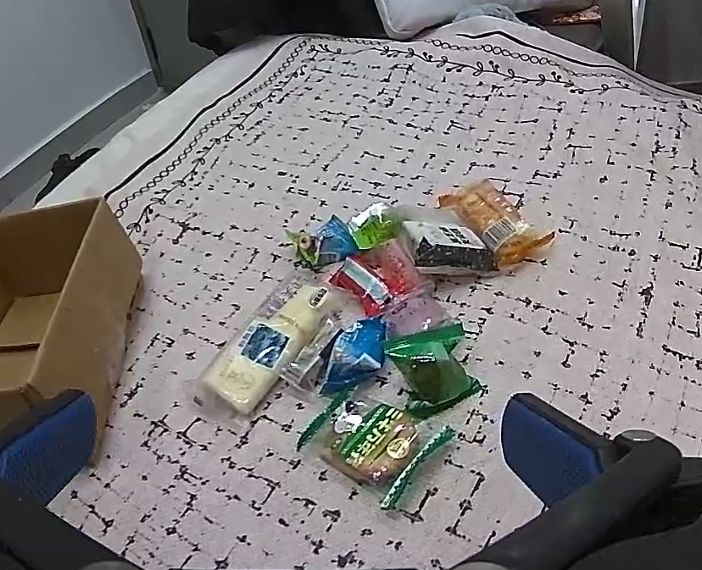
the point at <248, 384> observed depth	40.7 cm
the point at <37, 527> / the point at <199, 443> distance	35.4 cm
the point at <435, 350> distance from lens	37.5 cm
depth order the point at <37, 527> vs the point at <240, 153> - farther	The point at <240, 153>
the point at <435, 350> / the point at <370, 315> distance	8.3 cm
range to the point at <370, 315>	44.8 cm
estimated depth of the point at <387, 397>	40.5 cm
est. distance the point at <387, 397> to the point at <248, 384>	9.1 cm
